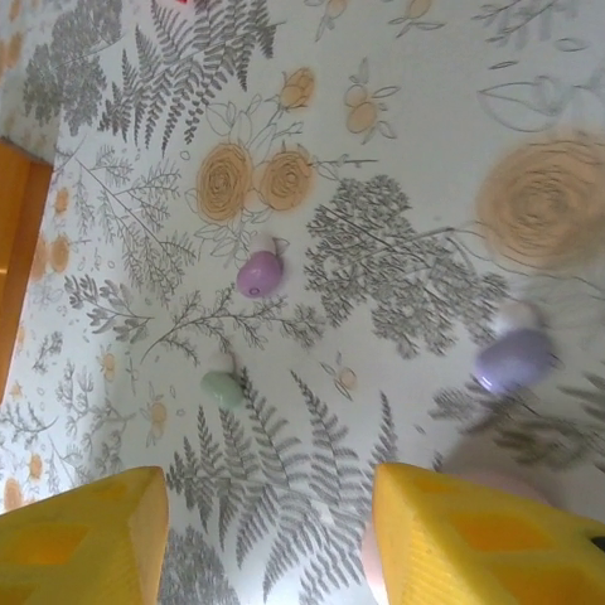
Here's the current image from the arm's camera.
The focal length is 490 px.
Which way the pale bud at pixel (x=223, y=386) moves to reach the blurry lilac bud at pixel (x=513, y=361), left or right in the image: right.
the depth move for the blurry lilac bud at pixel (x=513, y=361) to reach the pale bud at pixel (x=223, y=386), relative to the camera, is farther
